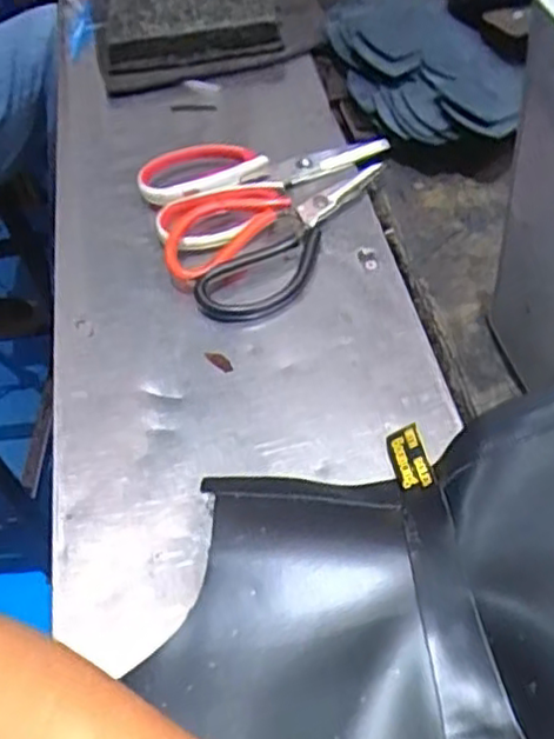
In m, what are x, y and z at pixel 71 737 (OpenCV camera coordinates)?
(-0.064, 0.115, 0.253)

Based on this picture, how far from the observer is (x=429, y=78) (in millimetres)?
617

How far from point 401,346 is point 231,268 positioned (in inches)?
5.59

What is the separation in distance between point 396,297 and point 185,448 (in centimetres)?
17.9

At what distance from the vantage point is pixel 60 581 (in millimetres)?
436

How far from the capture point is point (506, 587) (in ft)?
1.254

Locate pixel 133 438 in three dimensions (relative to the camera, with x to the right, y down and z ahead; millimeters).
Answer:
(-89, 43, 500)

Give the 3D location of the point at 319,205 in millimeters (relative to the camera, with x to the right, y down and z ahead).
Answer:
(32, -124, 602)

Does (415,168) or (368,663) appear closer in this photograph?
(368,663)

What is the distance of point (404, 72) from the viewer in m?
0.636

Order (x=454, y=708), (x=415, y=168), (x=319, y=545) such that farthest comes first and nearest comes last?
(x=415, y=168) → (x=319, y=545) → (x=454, y=708)

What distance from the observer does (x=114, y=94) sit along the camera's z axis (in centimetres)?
75.6

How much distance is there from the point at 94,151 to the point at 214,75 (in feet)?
0.444

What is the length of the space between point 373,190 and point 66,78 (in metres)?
0.348

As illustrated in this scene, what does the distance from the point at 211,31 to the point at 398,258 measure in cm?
31.5

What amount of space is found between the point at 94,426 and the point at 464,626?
0.256 meters

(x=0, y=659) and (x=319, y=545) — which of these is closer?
(x=0, y=659)

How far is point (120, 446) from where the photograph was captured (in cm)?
49.7

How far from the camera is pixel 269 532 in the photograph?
42.2 cm

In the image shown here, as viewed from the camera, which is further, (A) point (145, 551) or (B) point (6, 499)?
(B) point (6, 499)

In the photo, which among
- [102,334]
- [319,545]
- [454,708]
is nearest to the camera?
[454,708]

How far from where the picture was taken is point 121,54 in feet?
2.456

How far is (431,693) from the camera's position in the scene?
37.2 centimetres
